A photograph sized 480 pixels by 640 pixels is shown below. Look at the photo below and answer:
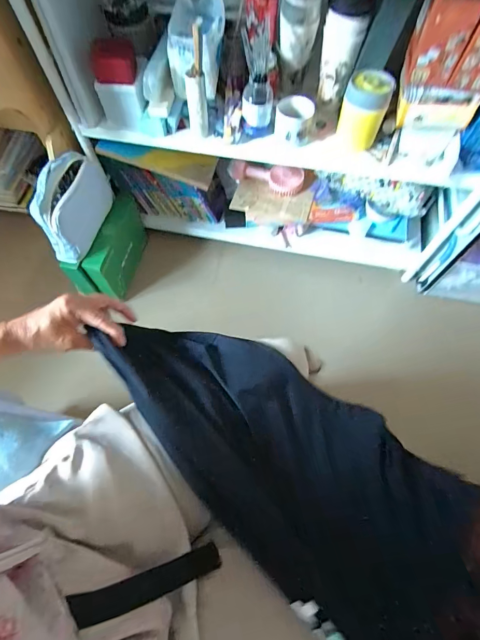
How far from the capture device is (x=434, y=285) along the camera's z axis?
3.276 feet

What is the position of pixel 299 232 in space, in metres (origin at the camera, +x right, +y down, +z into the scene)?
(0.183, -0.272, 1.027)

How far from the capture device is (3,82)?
0.652m

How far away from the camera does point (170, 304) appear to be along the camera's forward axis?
3.677 feet

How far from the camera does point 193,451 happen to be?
0.396 m

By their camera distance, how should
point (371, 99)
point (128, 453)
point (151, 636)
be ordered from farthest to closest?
point (371, 99)
point (128, 453)
point (151, 636)

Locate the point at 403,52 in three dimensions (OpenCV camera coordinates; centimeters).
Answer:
(31.3, -51.2, 63.6)

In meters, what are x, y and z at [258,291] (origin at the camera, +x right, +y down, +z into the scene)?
(0.062, -0.093, 1.093)

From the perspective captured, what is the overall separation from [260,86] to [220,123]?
126 millimetres

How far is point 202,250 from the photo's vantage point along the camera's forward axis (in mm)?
1110

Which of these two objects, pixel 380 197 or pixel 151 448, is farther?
pixel 380 197

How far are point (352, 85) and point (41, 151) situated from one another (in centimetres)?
96.8

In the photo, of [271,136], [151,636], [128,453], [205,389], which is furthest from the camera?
[271,136]

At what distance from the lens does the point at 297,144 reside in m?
0.760

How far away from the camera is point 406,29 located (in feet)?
1.969

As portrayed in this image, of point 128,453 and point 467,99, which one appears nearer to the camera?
point 128,453

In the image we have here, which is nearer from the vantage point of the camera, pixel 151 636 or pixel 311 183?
pixel 151 636

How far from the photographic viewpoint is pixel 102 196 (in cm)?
91.4

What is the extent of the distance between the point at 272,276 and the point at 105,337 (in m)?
0.726

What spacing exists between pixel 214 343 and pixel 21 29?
726 mm

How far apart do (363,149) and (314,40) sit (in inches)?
9.33

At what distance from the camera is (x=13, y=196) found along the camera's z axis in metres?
1.052

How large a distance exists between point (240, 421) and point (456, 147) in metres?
0.734
